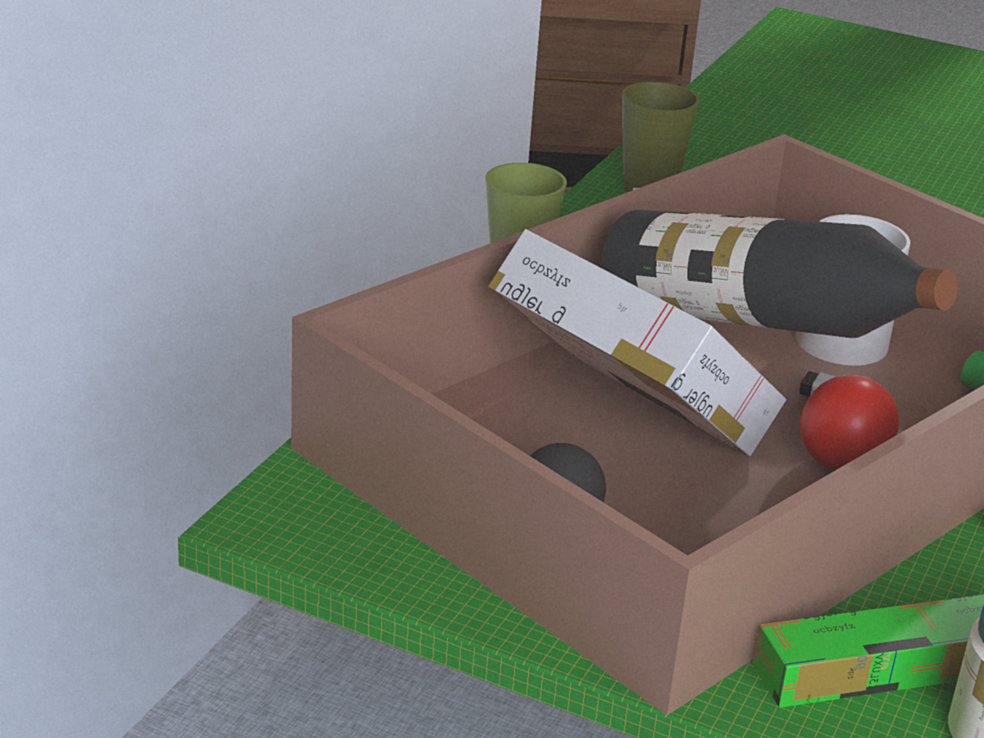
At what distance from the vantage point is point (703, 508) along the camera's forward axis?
135.4 centimetres

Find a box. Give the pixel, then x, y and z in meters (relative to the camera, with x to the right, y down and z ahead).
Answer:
(639,341), at (0.111, -0.021, 1.324)

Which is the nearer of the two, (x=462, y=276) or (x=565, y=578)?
(x=565, y=578)

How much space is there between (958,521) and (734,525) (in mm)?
179

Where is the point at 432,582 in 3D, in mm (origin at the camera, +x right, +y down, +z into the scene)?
(-43, 153, 1258)

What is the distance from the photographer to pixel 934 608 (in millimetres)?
1212

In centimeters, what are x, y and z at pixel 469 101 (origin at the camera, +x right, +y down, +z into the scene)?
(-3.1, -37.0, 242.6)

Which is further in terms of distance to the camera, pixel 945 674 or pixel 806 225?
pixel 806 225

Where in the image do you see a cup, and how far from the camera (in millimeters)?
(655, 131), 1787 millimeters

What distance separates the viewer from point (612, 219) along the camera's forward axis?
154.7 cm

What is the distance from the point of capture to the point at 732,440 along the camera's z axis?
4.561ft

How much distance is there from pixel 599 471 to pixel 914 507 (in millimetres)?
234

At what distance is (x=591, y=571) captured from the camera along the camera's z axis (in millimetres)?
1164

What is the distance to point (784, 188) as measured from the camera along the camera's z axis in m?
1.709

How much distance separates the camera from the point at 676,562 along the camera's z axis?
109.9cm

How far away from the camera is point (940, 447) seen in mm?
1279

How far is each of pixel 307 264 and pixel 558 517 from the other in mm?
1012

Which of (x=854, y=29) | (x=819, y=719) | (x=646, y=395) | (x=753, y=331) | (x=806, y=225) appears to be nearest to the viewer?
(x=819, y=719)

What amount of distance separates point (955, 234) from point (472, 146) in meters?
1.022
